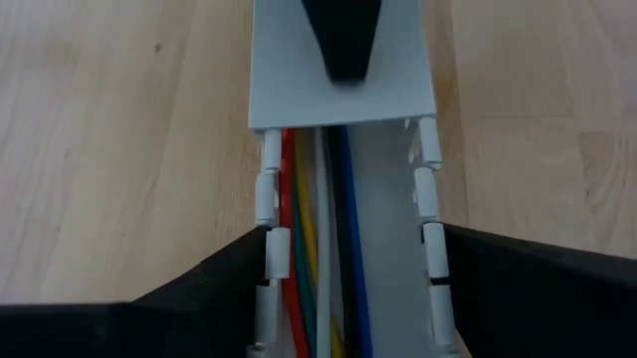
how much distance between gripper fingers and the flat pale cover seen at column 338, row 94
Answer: Approximately 4.7cm
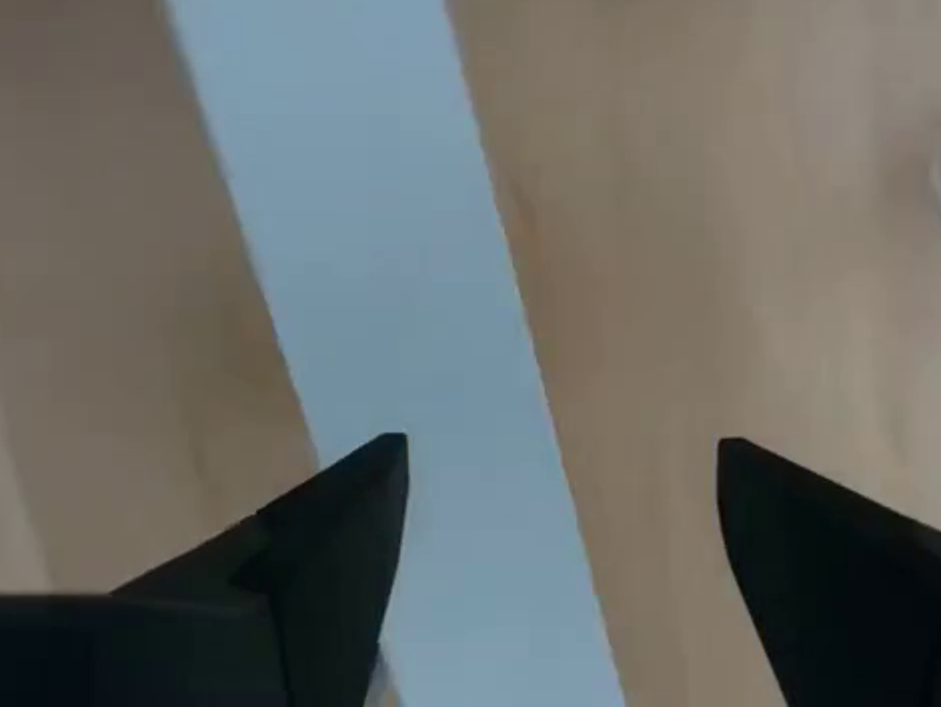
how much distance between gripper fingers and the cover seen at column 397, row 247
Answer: Approximately 4.9cm
